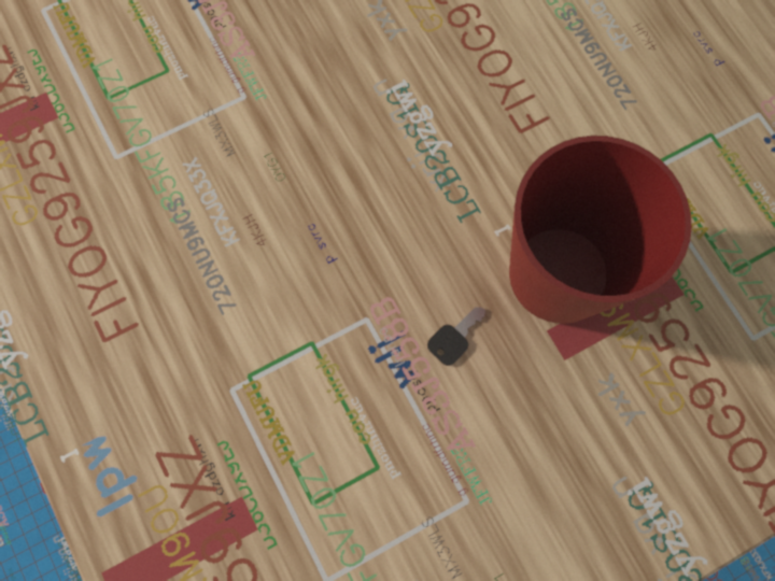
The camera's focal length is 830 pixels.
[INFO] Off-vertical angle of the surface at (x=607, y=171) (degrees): 8
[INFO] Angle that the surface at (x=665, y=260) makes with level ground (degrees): 82
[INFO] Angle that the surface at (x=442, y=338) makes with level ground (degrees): 0
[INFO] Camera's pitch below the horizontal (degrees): 75
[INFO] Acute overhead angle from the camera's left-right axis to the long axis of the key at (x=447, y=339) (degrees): 45
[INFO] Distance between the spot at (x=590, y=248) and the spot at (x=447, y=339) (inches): 4
